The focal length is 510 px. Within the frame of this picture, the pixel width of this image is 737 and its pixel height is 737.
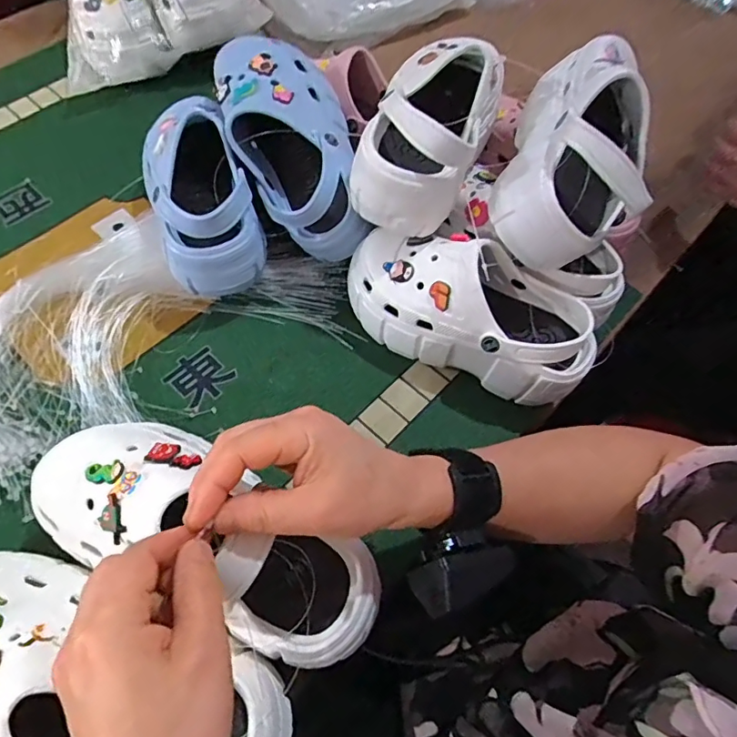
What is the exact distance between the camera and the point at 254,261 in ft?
1.643

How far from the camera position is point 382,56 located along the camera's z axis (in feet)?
2.751

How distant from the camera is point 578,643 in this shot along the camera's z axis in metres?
0.431

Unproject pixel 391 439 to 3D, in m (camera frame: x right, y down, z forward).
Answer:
(0.022, 0.066, 0.476)

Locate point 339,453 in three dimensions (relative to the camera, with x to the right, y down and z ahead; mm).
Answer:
(-15, 45, 269)

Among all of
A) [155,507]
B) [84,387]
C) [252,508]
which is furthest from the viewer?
[84,387]

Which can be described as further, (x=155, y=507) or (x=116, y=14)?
(x=116, y=14)

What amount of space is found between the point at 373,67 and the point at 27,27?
56.1 centimetres

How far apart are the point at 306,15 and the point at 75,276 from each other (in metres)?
0.514

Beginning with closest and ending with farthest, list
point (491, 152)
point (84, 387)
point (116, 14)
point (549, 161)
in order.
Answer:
point (549, 161) < point (84, 387) < point (491, 152) < point (116, 14)

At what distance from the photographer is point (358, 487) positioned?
0.271 metres

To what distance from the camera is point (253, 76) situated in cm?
52.0

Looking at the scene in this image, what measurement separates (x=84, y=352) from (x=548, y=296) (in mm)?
442

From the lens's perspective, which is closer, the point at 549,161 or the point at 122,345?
the point at 549,161

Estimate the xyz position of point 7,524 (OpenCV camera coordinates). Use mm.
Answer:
(-299, 129, 420)

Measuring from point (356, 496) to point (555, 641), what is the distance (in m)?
0.286

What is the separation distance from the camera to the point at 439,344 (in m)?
0.473

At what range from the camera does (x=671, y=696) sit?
0.906ft

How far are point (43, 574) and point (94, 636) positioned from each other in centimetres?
20.0

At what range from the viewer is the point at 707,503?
12.44 inches

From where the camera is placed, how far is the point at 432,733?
0.420 metres

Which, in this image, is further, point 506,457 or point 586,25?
point 586,25

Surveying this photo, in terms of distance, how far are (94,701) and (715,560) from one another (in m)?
0.313
